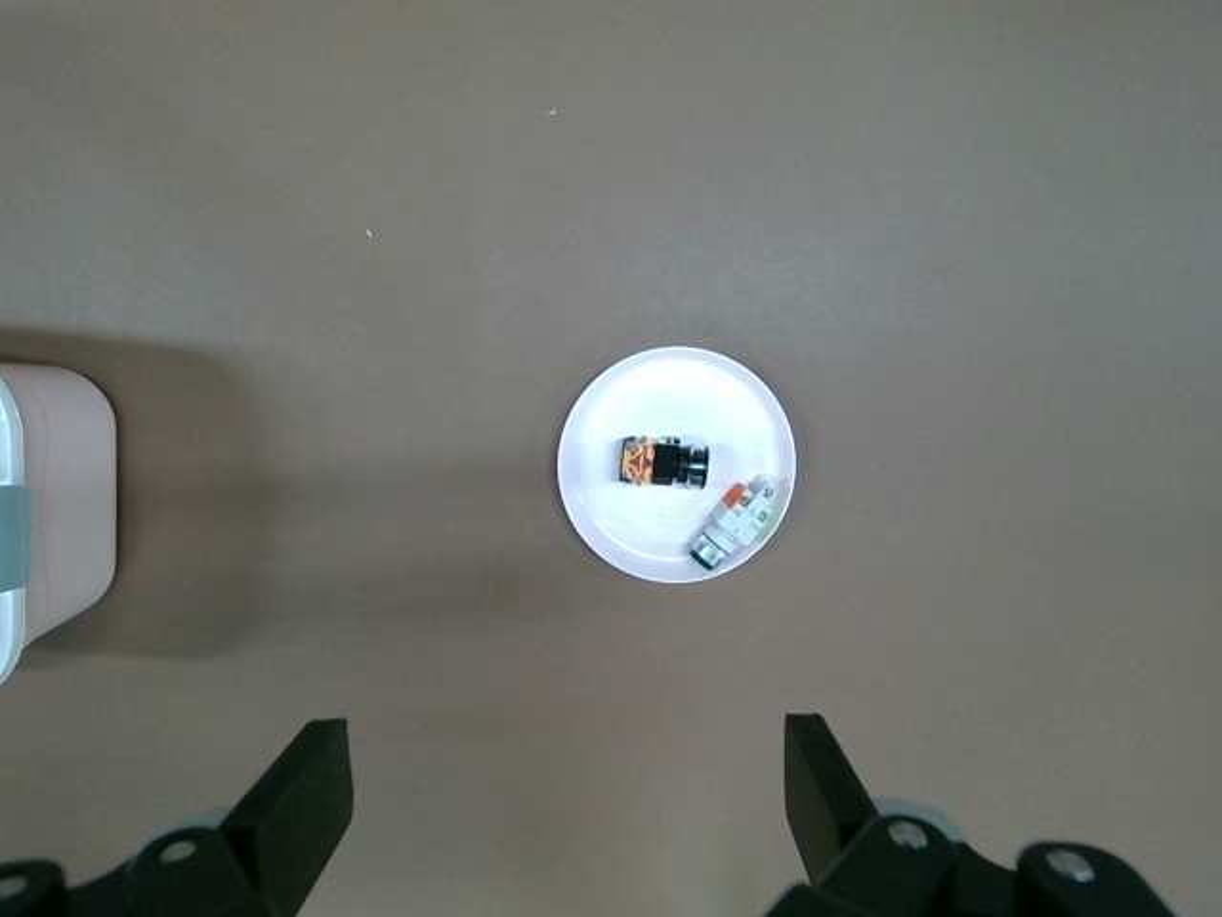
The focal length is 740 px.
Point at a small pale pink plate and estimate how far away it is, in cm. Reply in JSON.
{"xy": [648, 394], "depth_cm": 57.9}
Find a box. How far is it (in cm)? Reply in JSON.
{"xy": [48, 514], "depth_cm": 49.2}
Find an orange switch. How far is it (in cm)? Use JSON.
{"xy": [663, 461], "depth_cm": 56.2}
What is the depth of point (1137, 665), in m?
0.610
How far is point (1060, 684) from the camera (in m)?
0.612
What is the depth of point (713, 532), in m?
0.565
